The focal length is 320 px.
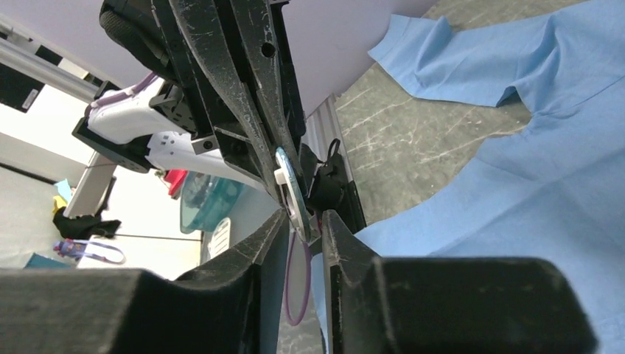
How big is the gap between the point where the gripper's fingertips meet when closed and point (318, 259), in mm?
345

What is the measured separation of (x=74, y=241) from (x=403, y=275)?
306.2 centimetres

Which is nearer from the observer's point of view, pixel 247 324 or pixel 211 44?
pixel 247 324

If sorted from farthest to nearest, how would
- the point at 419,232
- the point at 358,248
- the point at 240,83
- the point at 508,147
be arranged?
the point at 419,232 > the point at 508,147 > the point at 240,83 > the point at 358,248

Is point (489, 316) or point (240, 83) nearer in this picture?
point (489, 316)

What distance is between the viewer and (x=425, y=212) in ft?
1.360

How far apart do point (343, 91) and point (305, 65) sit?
0.364 ft

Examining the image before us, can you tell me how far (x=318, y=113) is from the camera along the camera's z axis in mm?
762

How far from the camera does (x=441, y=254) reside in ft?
1.160

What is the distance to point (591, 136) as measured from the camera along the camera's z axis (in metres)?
0.298

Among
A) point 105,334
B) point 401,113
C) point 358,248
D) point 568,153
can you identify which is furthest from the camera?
point 401,113

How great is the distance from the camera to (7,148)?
8.666ft

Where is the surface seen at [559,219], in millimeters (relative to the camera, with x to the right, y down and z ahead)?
(218, 40, 286)

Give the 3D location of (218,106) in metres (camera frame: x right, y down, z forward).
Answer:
(-0.060, -0.042, 0.193)

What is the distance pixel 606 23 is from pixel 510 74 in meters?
0.094

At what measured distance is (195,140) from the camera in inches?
8.41

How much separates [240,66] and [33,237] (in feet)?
10.191

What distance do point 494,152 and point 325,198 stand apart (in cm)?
26.0

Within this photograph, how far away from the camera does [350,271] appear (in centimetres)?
7.5

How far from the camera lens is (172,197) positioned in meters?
1.415

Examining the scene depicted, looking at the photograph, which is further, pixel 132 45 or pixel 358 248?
pixel 132 45

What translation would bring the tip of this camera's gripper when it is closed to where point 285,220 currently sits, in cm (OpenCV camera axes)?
(-0.8, 0.0, -1.6)

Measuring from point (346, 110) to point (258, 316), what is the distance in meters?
0.634

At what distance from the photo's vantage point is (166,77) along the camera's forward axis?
0.284 metres

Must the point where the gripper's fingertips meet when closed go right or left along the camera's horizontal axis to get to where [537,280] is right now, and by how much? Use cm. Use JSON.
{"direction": "right", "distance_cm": 2.8}

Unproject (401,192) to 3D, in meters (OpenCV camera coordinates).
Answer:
(0.121, 0.025, 0.466)

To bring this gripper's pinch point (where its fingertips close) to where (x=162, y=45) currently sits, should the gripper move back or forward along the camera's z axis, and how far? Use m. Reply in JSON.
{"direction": "forward", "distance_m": 0.093}
